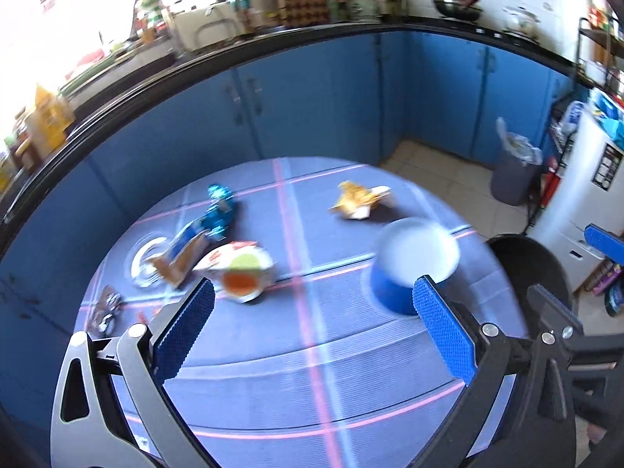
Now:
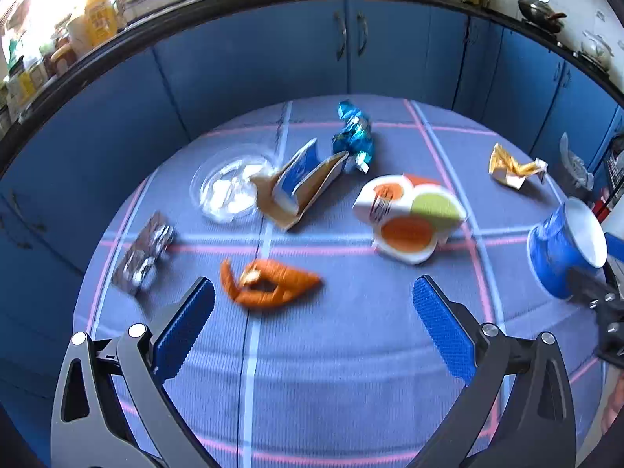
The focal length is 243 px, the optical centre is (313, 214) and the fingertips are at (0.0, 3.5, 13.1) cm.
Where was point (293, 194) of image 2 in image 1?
[174, 265]
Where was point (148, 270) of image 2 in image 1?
[109, 322]
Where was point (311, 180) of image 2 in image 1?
[183, 254]
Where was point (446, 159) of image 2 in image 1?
[296, 209]
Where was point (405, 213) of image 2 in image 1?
[227, 270]
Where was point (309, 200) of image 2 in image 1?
[186, 267]
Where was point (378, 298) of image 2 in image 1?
[221, 328]
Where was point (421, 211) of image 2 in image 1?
[235, 267]
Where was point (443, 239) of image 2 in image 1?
[268, 282]
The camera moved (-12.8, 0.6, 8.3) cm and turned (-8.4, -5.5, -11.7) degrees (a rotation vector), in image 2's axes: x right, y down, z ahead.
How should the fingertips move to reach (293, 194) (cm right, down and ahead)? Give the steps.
Match in image 1: (174, 265)
Lens distortion: too large to triangulate
Depth ≈ 17.9 cm
Right of the camera = (x − centre x) × depth / focal length = (293 − 313) × 17.9 / 243 = -1.5 cm
Down from the camera = (y − centre y) × depth / focal length = (194 − 214) × 17.9 / 243 = -1.5 cm
Offset = (right, down, depth) − fingertips = (-1.5, -1.5, 17.9) − (0.0, 3.5, 13.1) = (-1.5, -5.0, 4.8) cm
Is that point where the fingertips would close? no
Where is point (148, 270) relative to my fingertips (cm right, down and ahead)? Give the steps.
Match in image 1: (109, 322)
Lens distortion: too large to triangulate
Depth ≈ 16.4 cm
Right of the camera ≈ -13.7 cm
Down from the camera ≈ 4.7 cm
Offset = (right, down, depth) − fingertips = (-13.7, 4.7, 16.4) − (0.0, 3.5, 13.1) = (-13.7, 1.2, 3.3) cm
Is that point where the fingertips would close? no
